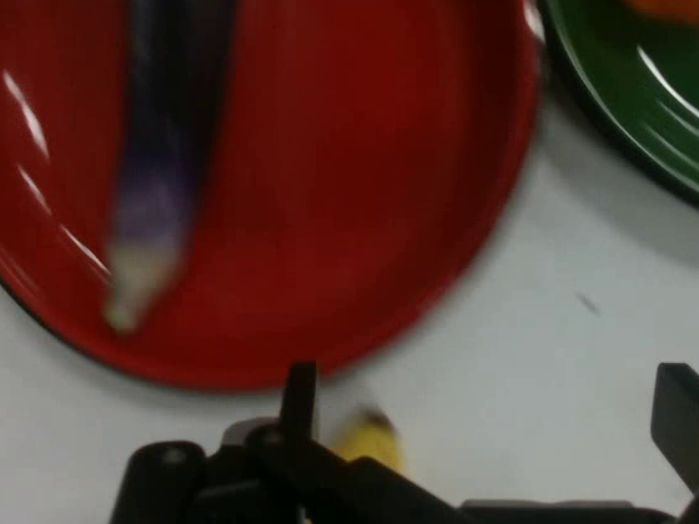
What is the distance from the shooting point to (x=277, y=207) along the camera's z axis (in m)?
0.32

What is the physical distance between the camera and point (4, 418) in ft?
1.15

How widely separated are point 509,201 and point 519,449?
0.10m

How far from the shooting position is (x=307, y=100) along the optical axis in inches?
12.48

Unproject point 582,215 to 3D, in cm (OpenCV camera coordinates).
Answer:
(9.5, -1.9, 30.7)

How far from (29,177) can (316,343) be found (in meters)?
0.14

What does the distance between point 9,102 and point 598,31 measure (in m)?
0.25

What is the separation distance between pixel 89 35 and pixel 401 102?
141 millimetres

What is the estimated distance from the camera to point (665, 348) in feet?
1.00

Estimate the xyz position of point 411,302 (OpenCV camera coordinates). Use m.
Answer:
(0.024, 0.016, 0.292)

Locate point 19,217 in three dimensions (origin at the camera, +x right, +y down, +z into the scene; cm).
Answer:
(-14.0, -1.9, 32.4)

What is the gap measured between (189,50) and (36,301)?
0.12m

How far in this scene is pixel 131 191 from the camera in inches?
12.06

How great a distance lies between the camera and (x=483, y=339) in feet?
1.03

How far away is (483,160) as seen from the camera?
0.29 metres

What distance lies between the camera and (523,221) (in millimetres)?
310

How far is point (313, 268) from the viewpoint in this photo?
0.32 metres

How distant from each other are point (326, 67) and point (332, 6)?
0.03 metres
